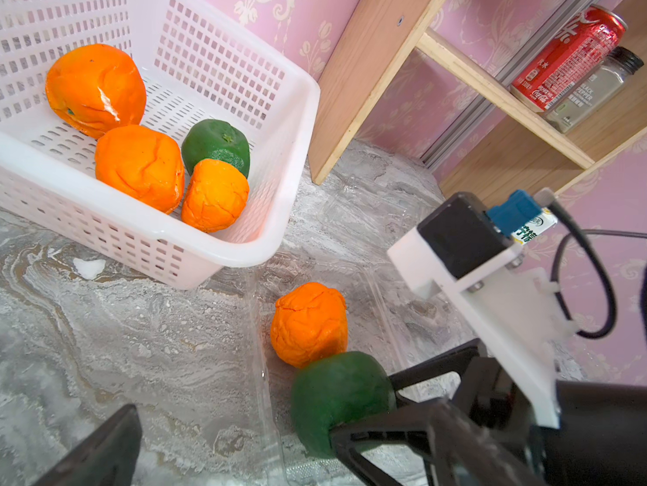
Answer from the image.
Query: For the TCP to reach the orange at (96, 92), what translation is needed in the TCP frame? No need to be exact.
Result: left: 0.16 m, up: 0.09 m and forward: 0.21 m
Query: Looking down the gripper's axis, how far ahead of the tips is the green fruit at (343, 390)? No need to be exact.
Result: 0.07 m
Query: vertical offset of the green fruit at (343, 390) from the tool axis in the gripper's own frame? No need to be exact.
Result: down: 0.07 m
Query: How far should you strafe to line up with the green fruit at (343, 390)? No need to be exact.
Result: right: 0.04 m
